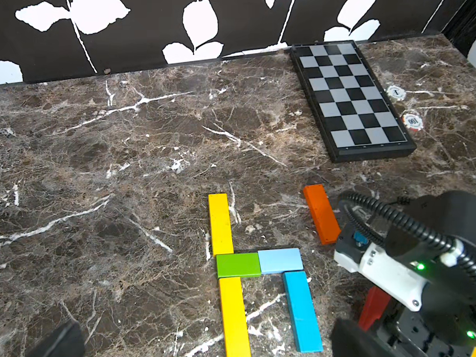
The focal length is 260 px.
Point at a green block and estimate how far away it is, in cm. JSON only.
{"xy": [234, 264], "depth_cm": 36.9}
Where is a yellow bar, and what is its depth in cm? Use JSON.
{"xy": [231, 293], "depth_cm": 35.1}
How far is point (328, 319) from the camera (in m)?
0.352
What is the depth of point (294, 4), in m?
0.558
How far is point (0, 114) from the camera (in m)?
0.510
